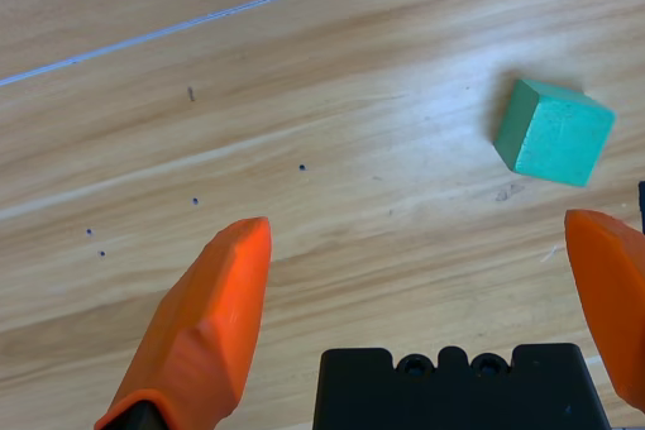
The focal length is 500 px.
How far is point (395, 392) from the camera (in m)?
0.073
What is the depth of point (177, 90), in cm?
26.3
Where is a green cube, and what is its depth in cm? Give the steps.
Position in the image: (554, 132)
Edge pixels: (505, 117), (600, 151)
Size in the image = √((600 − 505)² + (151 − 117)²) = 101 px
Physical size ≈ 5.1 cm
Depth = focal length × physical size / size in the image = 500 × 5.1 / 101 = 25.2 cm
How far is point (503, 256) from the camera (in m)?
0.314
